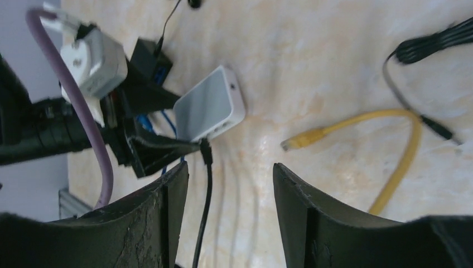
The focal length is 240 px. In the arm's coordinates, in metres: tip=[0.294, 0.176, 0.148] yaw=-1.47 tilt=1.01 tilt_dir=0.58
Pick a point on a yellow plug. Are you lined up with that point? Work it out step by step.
Yellow plug: at (301, 139)
Where the gripper would land if lowered vertically: (307, 153)
Gap right in the image ≈ -0.003 m
Gap up in the image ≈ 0.014 m
Image right, in the arm's axes = (cos(yaw), sin(yaw)) = (cos(-1.47), sin(-1.47)) = (0.101, -0.995)
Image up, in the arm's axes = (-sin(yaw), cos(yaw)) = (0.995, 0.101)
Move = gap right × image right + gap up × image up = -0.003 × (0.101, -0.995) + 0.014 × (0.995, 0.101) = (0.014, 0.004) m
Target = tip + move = (0.294, 0.176) + (0.014, 0.004) = (0.308, 0.180) m
Distance to move = √(0.014² + 0.004²) = 0.015 m
Lined up (within 0.02 m)? 0.015 < 0.02, so yes
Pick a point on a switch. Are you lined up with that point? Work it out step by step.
Switch: at (211, 108)
Where the gripper would land if lowered vertically: (307, 153)
Gap right in the image ≈ -0.106 m
Gap up in the image ≈ 0.051 m
Image right, in the arm's axes = (cos(yaw), sin(yaw)) = (cos(-1.47), sin(-1.47)) = (0.101, -0.995)
Image up, in the arm's axes = (-sin(yaw), cos(yaw)) = (0.995, 0.101)
Move = gap right × image right + gap up × image up = -0.106 × (0.101, -0.995) + 0.051 × (0.995, 0.101) = (0.040, 0.111) m
Target = tip + move = (0.294, 0.176) + (0.040, 0.111) = (0.334, 0.287) m
Distance to move = √(0.040² + 0.111²) = 0.118 m
Lined up (within 0.02 m)? 0.118 ≥ 0.02, so no
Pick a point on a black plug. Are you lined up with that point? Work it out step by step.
Black plug: at (206, 151)
Where the gripper would land if lowered vertically: (307, 153)
Gap right in the image ≈ -0.116 m
Gap up in the image ≈ -0.001 m
Image right, in the arm's axes = (cos(yaw), sin(yaw)) = (cos(-1.47), sin(-1.47)) = (0.101, -0.995)
Image up, in the arm's axes = (-sin(yaw), cos(yaw)) = (0.995, 0.101)
Move = gap right × image right + gap up × image up = -0.116 × (0.101, -0.995) + (-0.001) × (0.995, 0.101) = (-0.013, 0.115) m
Target = tip + move = (0.294, 0.176) + (-0.013, 0.115) = (0.281, 0.291) m
Distance to move = √((-0.013)² + 0.115²) = 0.116 m
Lined up (within 0.02 m)? 0.116 ≥ 0.02, so no
